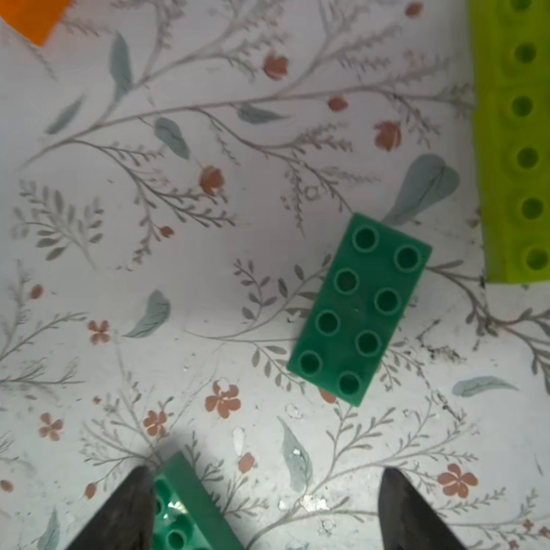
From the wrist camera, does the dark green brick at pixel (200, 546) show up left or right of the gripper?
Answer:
Left
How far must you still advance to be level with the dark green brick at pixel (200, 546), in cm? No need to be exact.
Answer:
3 cm
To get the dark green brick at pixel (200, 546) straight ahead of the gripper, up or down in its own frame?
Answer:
Down
